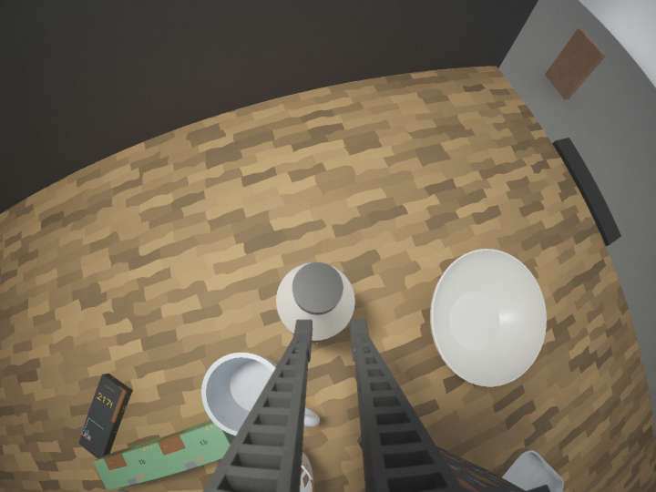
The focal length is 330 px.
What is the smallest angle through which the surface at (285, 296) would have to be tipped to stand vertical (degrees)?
25°.
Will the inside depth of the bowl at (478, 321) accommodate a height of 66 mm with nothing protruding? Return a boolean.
False
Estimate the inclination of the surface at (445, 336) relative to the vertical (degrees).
53°.
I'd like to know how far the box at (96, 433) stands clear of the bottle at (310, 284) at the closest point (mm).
204 mm.
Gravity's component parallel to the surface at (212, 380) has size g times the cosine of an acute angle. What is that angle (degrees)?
2°.
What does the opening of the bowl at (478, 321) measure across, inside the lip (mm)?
148 mm.
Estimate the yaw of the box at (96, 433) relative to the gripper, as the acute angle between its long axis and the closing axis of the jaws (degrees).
66°.
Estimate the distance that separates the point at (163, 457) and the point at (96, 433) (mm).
112 mm.
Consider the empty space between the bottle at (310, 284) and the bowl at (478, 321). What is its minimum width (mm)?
88 mm.
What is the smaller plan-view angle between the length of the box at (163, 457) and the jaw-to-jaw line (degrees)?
26°.
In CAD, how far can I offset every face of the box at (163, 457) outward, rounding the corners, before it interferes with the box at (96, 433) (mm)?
5 mm.
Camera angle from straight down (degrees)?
18°.
